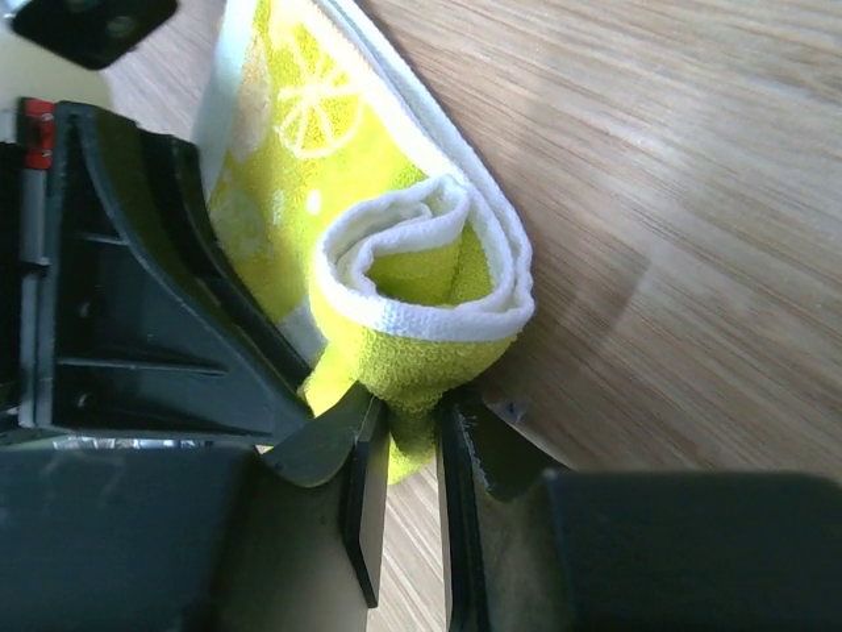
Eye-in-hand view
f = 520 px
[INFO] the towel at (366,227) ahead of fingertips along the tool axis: 0.5 in
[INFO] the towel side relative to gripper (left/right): left
